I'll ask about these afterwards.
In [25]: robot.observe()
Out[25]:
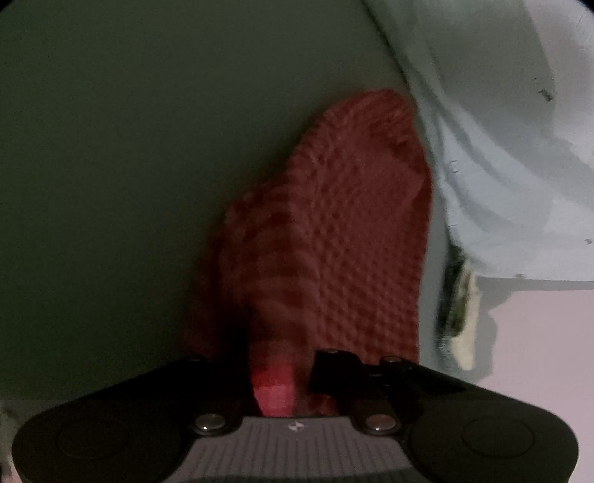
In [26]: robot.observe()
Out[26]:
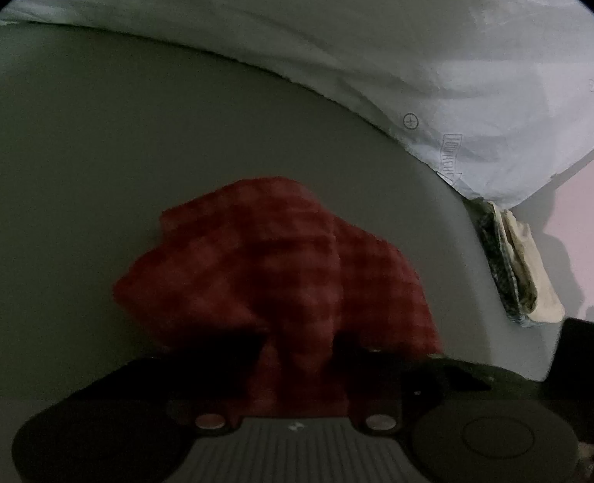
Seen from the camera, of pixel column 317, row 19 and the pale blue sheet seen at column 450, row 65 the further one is the pale blue sheet seen at column 450, row 65.
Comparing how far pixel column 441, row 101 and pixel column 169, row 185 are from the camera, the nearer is pixel column 169, row 185.
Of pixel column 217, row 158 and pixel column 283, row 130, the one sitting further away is pixel column 283, row 130.
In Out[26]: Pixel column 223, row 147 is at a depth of 23.5 cm.
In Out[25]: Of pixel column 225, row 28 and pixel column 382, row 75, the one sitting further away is pixel column 382, row 75.
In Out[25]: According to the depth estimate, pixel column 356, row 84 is 30.4 cm from the camera.
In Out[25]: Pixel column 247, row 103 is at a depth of 18.3 cm.
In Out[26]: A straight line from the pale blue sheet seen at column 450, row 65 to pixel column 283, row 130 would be 25.8 cm long.
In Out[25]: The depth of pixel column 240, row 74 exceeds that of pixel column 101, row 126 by 6.7 cm.
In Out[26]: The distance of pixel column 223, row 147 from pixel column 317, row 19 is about 19.3 cm.
